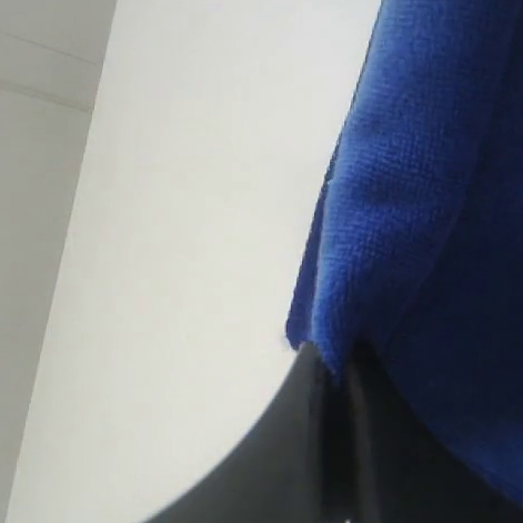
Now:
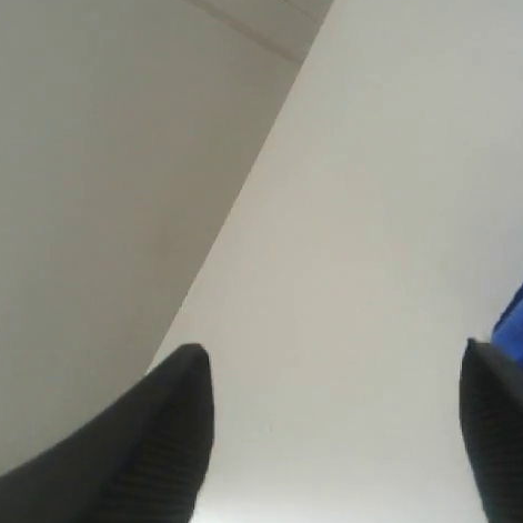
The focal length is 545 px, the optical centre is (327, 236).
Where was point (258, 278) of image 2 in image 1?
[98, 329]
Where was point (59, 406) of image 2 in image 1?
out of view
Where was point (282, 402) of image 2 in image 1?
[145, 436]
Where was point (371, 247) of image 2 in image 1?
[185, 268]
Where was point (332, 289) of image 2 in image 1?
[163, 317]
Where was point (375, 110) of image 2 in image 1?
[161, 146]
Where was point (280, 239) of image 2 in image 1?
[109, 286]
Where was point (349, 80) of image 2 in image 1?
[133, 123]
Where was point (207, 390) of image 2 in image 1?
on the gripper
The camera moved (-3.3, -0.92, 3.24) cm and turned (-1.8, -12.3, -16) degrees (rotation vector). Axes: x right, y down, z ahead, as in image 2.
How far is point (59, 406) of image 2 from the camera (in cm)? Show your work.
Same point in image 1: out of view, so can't triangulate
Depth by eye ≈ 55.6 cm
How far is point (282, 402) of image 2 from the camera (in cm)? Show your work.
Same point in image 1: (145, 436)
Lens distortion: small
Corrected for the turn = (145, 436) rotated by (1.8, 12.3, 16) degrees = (226, 368)
Parallax in x = 226 - 282 = -56 px
Pixels from centre = 226 - 327 = -101 px
Depth = (focal length · move right - pixels from centre · move ahead) / parallax = (545 · (-3.3) - (-101) · 3.24) / (-56) = (-1798.5 - (-327.24)) / (-56) = -1471.26 / (-56) = 26.3 cm
